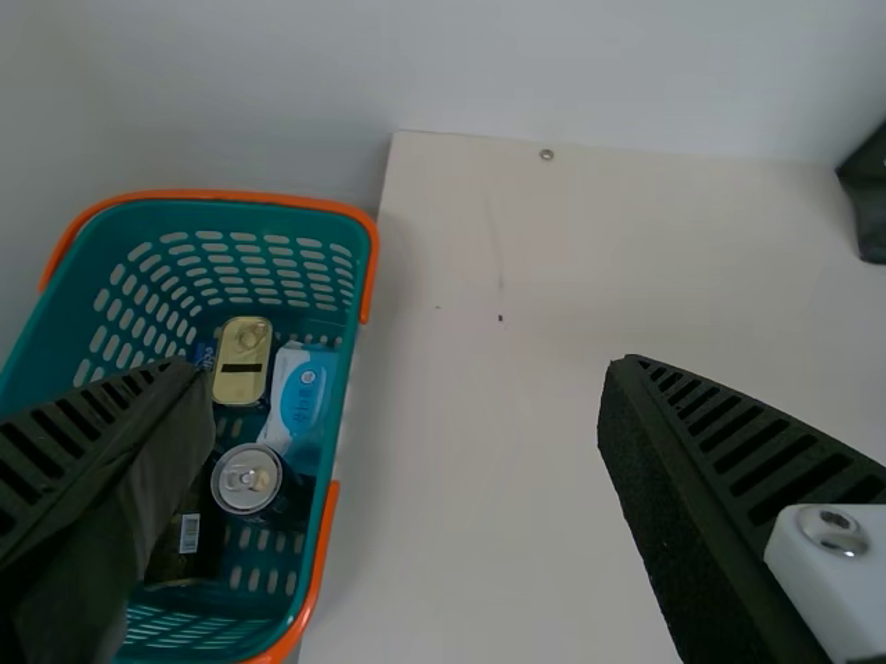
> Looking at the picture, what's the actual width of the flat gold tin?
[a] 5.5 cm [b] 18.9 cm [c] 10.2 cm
a
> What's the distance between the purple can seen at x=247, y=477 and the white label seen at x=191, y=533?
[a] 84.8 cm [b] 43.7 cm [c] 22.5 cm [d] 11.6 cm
d
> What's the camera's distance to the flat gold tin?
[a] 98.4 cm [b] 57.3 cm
b
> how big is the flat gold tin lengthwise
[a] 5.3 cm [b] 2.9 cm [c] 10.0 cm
c
